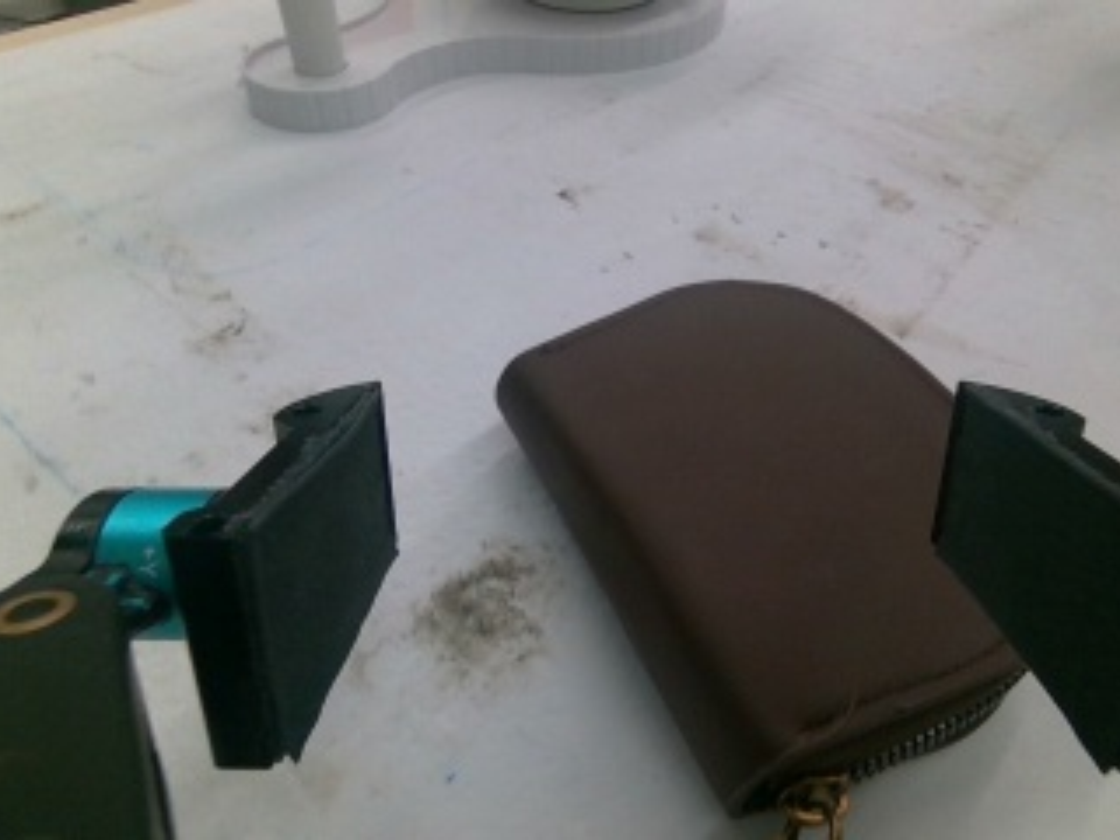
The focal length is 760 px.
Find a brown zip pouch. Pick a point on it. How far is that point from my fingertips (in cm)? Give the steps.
Where the fingertips would meet: at (663, 470), depth: about 11.4 cm
Brown zip pouch: at (729, 425), depth: about 15.9 cm
Forward = object depth - fingertip depth = 15.9 - 11.4 = 4.5 cm
Right of the fingertips: about 1.8 cm
Down from the fingertips: about -0.6 cm
Distance = sqrt(forward^2 + right^2 + down^2) = sqrt(4.5^2 + 1.8^2 + (-0.6)^2) = 4.9 cm
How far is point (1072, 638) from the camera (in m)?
0.079
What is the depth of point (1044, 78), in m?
0.355
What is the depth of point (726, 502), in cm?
14.5
